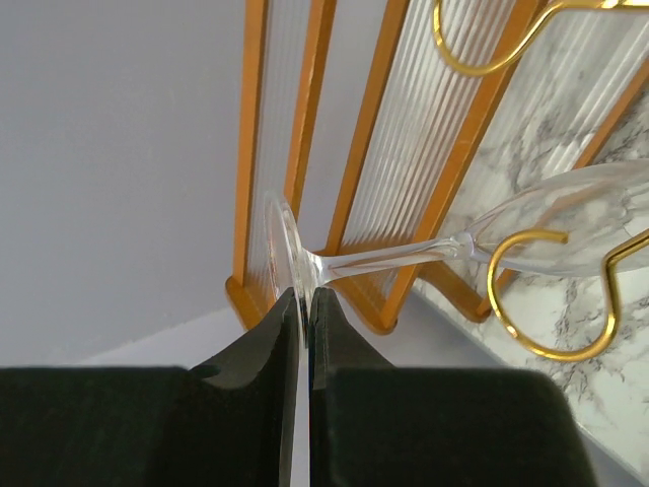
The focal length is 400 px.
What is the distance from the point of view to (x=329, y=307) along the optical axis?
0.392 feet

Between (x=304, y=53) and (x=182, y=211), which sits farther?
(x=182, y=211)

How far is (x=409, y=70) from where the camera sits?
0.534 m

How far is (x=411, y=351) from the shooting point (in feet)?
1.956

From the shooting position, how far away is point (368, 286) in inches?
20.38

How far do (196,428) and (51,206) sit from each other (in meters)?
0.504

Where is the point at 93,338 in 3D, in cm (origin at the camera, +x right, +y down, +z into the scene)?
(-32.0, 12.2, 53.8)

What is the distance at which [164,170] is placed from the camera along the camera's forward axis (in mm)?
490

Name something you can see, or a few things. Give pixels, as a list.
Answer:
- clear wine glass [568, 227]
- wine glass rack [613, 294]

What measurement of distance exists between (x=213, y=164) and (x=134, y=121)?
0.109 metres

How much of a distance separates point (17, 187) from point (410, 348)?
1.745ft

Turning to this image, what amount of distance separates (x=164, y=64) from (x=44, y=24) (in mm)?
107

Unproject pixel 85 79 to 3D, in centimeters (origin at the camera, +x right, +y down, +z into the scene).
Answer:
(-24.5, -17.0, 39.6)

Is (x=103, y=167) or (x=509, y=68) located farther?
(x=103, y=167)

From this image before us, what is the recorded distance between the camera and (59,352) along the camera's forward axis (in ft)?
1.698

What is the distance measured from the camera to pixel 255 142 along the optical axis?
1.164 ft

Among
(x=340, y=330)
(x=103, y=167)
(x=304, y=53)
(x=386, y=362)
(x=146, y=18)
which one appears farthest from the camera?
(x=103, y=167)

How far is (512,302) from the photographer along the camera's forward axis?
1.657 feet
